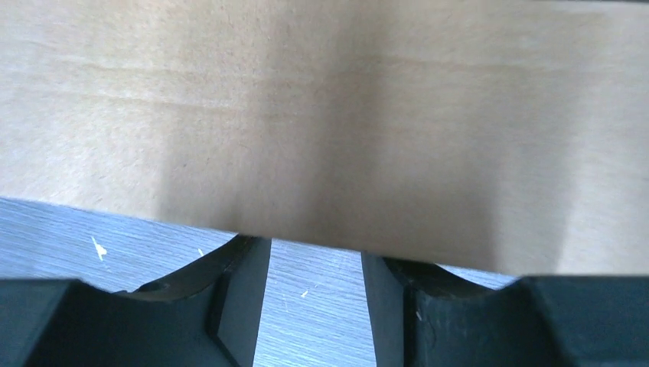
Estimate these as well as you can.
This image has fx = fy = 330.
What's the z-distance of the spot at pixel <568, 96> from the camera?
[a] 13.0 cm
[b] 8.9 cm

b

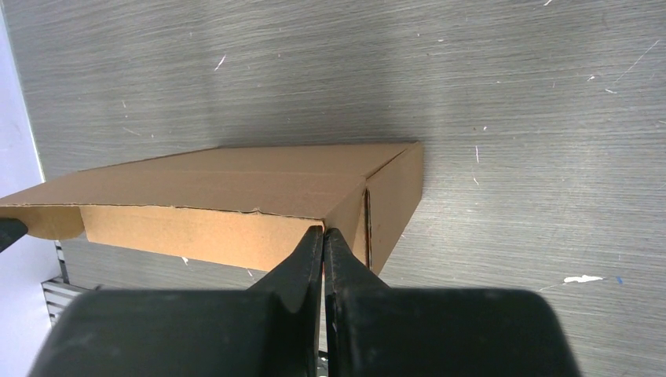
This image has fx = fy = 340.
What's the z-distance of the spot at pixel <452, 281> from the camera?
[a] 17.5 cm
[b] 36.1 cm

b

